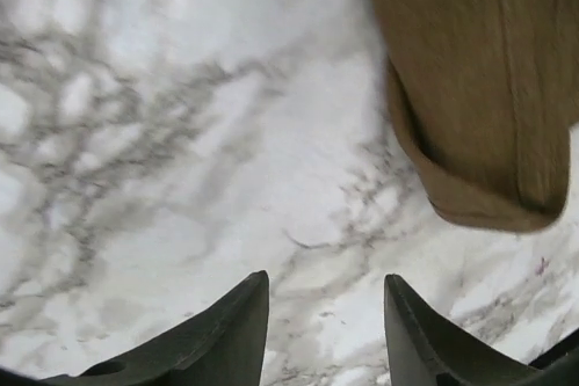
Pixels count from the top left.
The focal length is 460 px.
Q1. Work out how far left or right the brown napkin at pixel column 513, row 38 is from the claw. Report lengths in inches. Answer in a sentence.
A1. The lateral shift required before the jaws line up with the brown napkin at pixel column 513, row 38 is 2.8 in right.

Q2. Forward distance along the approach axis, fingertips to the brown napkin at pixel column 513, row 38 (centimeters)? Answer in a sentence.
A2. Ignoring sideways offset, the brown napkin at pixel column 513, row 38 is ahead of the fingertips along the approach axis by 8.8 cm.

